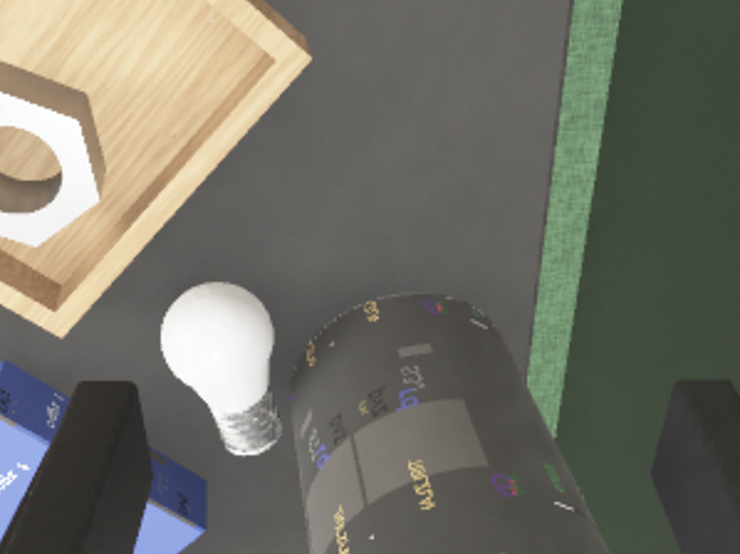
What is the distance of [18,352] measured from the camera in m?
0.231

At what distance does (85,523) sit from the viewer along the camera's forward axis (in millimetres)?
88

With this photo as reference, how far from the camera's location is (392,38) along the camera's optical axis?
20.3 cm

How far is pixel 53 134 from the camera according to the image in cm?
18.2

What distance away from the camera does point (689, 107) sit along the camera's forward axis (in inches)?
31.93

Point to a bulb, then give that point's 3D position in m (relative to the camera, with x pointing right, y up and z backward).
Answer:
(226,362), at (-0.035, -0.021, -0.209)

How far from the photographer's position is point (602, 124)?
3.307ft

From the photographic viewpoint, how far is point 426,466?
0.591 feet

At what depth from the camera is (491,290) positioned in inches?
9.65
